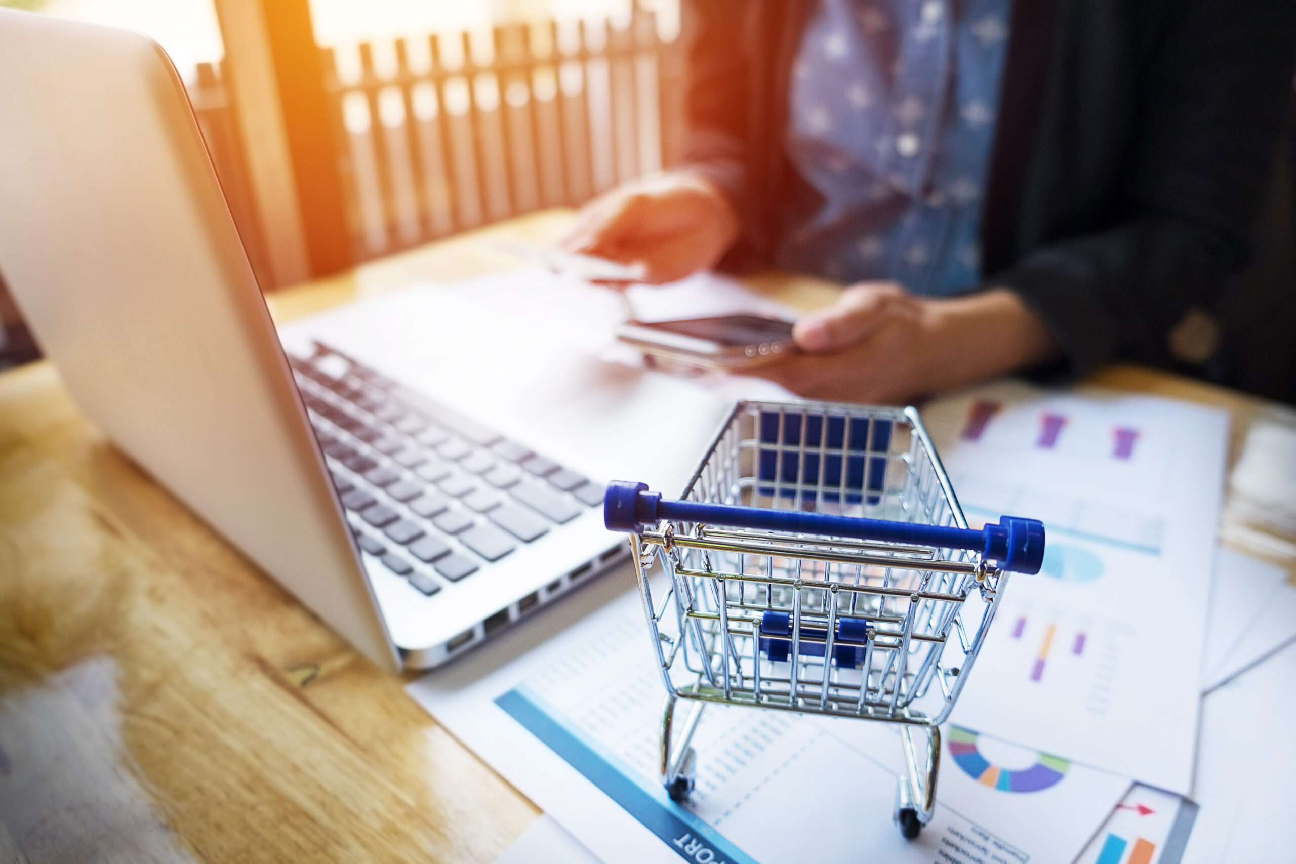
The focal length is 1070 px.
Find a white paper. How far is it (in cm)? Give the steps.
Position in the image: (1098, 569)
Edges: (1070, 394), (1118, 771)
Size in pixels = sqrt((1118 - 1070)**2 + (771 - 394)**2) = 380 px
Actual size ~ 12.8 cm
Distance = focal length * actual size / size in pixels = 1070 * 12.8 / 380 = 36.0 cm
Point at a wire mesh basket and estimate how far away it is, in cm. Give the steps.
Position in the image: (818, 580)
Edges: (608, 522), (989, 623)
Size in pixels = sqrt((989 - 608)**2 + (623 - 522)**2) = 394 px
Actual size ~ 10.1 cm
Distance = focal length * actual size / size in pixels = 1070 * 10.1 / 394 = 27.4 cm
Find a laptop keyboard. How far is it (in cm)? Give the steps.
Position in the image: (429, 474)
Edges: (289, 363), (540, 536)
Size in pixels = sqrt((540 - 289)**2 + (536 - 363)**2) = 305 px
Actual size ~ 10.7 cm
Distance = focal length * actual size / size in pixels = 1070 * 10.7 / 305 = 37.5 cm
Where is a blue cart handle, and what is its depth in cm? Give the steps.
Position in the image: (991, 539)
Edges: (603, 504), (1042, 547)
Size in pixels = sqrt((1042 - 603)**2 + (547 - 504)**2) = 441 px
Actual size ~ 9.8 cm
Distance = focal length * actual size / size in pixels = 1070 * 9.8 / 441 = 23.8 cm
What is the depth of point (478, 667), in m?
0.33
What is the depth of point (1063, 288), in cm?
48.8
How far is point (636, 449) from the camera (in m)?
0.40
